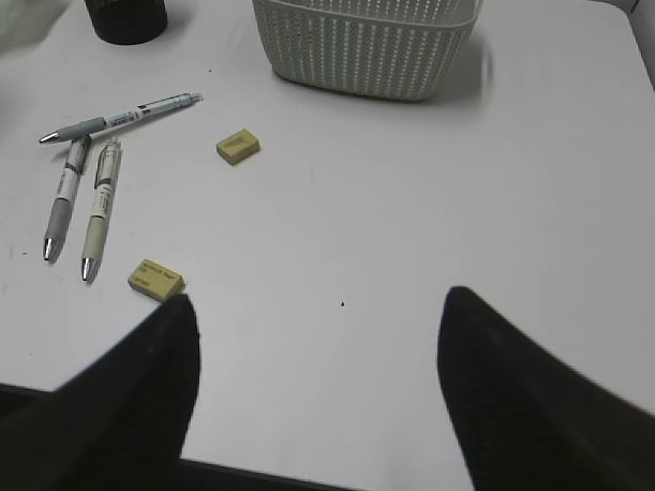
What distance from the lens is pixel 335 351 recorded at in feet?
1.17

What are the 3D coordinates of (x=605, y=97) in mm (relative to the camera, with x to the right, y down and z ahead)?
(275, -148, 521)

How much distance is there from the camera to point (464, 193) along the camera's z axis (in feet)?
1.45

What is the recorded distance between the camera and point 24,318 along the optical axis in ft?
1.19

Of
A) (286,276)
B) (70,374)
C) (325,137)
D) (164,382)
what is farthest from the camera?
(325,137)

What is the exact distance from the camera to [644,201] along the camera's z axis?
1.452 ft

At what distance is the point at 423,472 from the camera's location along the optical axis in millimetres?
316

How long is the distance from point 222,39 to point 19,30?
8.32 inches

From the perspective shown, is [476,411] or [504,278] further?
[504,278]

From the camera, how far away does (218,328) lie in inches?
14.25

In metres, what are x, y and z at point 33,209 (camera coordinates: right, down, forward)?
(-0.230, -0.028, 0.414)

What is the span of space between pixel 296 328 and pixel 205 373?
0.216 ft

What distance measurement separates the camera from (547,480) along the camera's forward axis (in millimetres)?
73

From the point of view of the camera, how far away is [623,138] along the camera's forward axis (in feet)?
1.60

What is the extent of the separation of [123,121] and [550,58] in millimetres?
436

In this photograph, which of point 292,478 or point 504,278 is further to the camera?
point 504,278

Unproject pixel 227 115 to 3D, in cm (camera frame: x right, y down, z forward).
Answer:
(-9.3, -12.1, 48.6)

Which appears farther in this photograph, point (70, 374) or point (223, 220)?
point (223, 220)

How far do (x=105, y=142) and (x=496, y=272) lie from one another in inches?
13.61

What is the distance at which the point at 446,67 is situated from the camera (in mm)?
469

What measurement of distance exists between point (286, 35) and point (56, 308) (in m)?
0.29

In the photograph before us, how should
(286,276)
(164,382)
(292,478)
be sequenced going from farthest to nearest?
1. (286,276)
2. (292,478)
3. (164,382)

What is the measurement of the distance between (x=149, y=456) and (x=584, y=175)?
455 millimetres
